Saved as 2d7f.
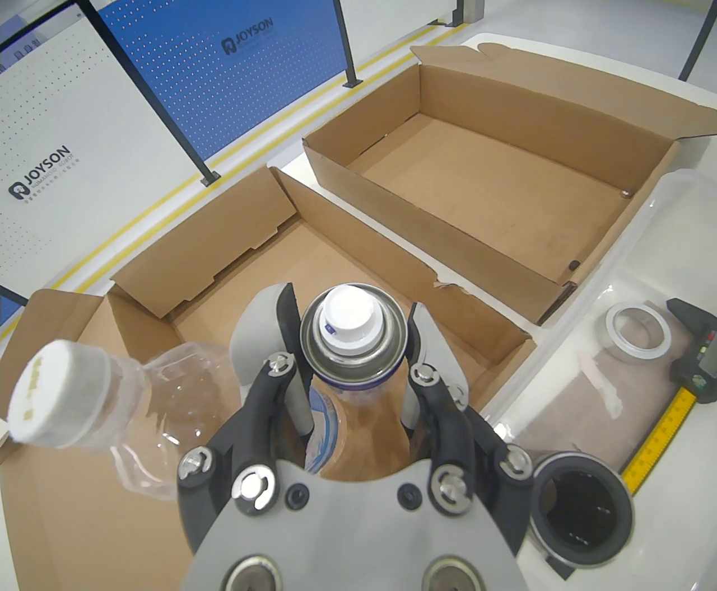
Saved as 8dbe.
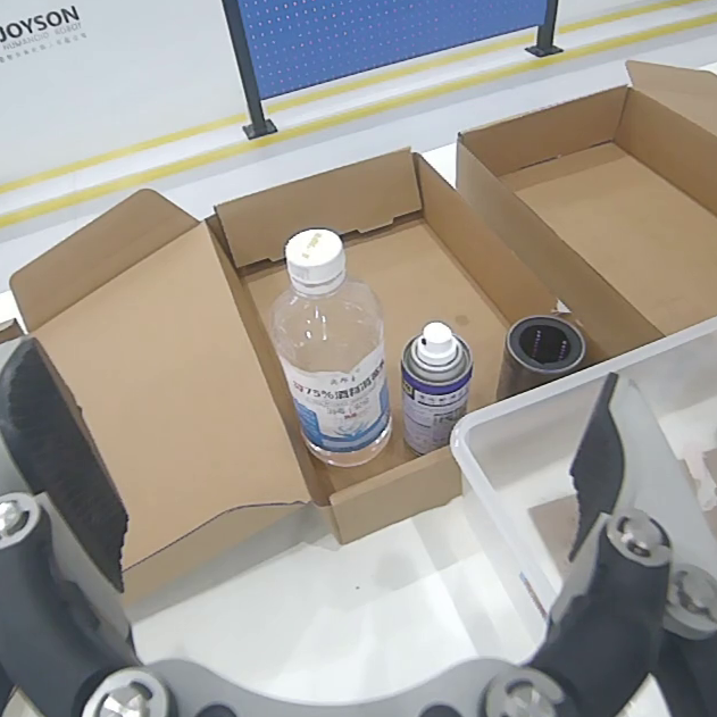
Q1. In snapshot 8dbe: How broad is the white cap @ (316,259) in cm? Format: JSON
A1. {"result_cm": 3.0}

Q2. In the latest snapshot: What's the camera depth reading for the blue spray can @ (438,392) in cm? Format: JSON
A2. {"result_cm": 33.5}

